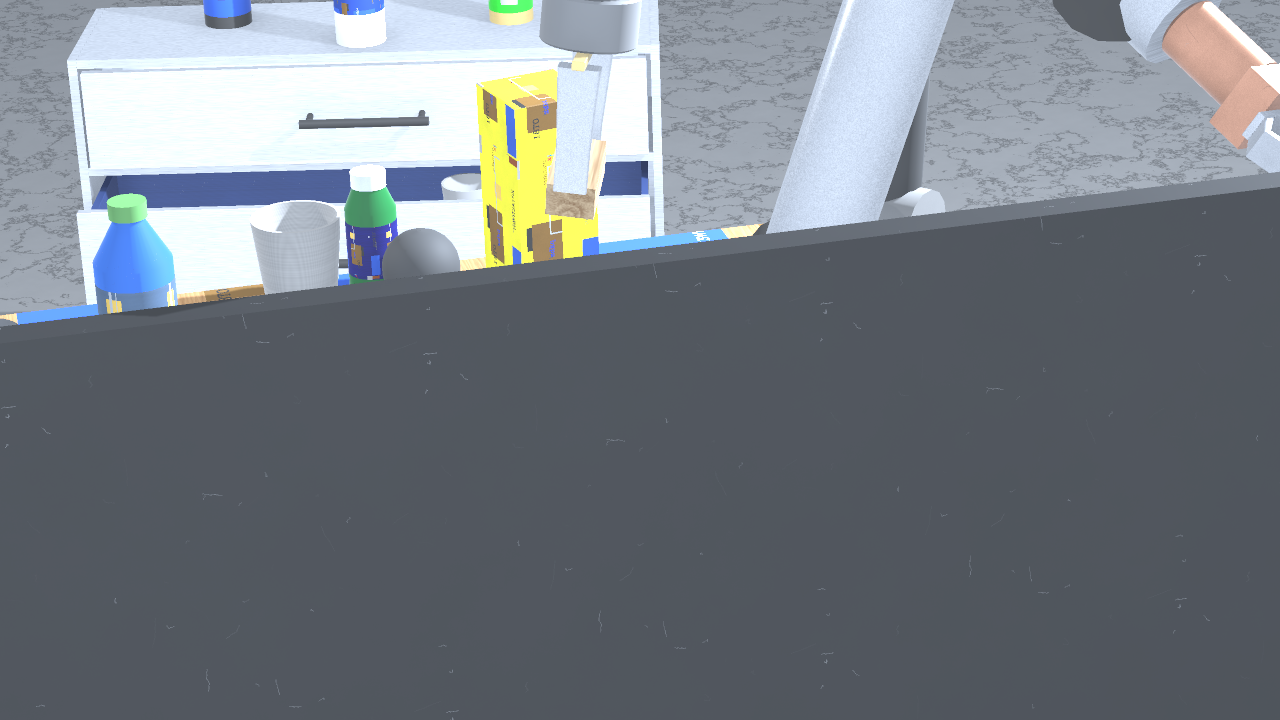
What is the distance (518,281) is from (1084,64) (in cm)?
419.6

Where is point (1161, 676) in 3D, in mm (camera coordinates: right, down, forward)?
(283, 172, 1559)

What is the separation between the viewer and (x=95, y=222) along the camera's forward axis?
3362 millimetres

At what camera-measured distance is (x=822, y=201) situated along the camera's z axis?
1.85 meters

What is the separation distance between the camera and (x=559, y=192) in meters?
1.85

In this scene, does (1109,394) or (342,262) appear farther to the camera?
(342,262)

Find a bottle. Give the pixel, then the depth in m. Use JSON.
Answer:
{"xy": [368, 223], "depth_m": 2.403}

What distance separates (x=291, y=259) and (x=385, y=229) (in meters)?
0.13

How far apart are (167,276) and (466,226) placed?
45.89 inches

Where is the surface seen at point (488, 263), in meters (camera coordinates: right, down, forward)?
(-0.124, -0.079, 2.354)

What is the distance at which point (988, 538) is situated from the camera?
1496 mm

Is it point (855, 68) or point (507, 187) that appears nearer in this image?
point (855, 68)

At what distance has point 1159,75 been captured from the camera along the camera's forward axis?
211.25 inches

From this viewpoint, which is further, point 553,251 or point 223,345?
point 553,251

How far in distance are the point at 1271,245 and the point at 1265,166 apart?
36.4 centimetres

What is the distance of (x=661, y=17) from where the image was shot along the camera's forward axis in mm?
5780

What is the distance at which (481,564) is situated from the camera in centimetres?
142.8

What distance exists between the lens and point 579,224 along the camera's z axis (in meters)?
2.30
